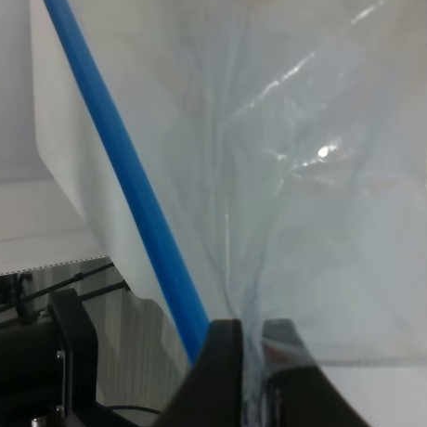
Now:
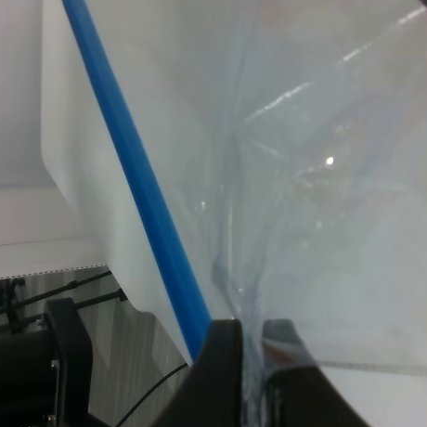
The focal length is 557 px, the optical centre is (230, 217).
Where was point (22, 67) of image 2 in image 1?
[13, 61]
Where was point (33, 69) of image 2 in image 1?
[24, 62]
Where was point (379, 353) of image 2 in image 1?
[378, 334]
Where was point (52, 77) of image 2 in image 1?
[43, 70]
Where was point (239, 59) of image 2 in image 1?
[227, 43]
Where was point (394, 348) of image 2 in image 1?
[393, 329]
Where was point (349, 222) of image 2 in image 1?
[343, 204]
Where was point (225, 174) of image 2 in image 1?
[218, 160]
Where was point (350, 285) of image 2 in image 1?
[347, 267]
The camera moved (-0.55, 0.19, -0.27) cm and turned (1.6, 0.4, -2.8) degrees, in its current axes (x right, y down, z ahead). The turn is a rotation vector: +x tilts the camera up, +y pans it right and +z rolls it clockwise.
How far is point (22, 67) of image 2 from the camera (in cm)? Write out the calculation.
In image 1: (13, 61)
Lens distortion: small
With the camera's turn undone = (13, 61) rotated by (-1.6, -0.4, 2.8) degrees = (18, 67)
Shift in x = 18 - 22 = -4 px, too small to triangulate
Depth: about 81.5 cm
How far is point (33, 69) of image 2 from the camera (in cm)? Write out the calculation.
In image 1: (24, 62)
Lens distortion: small
With the camera's turn undone = (24, 62) rotated by (-1.6, -0.4, 2.8) degrees = (29, 68)
Shift in x = 29 - 33 = -4 px, too small to triangulate
Depth: about 82.3 cm
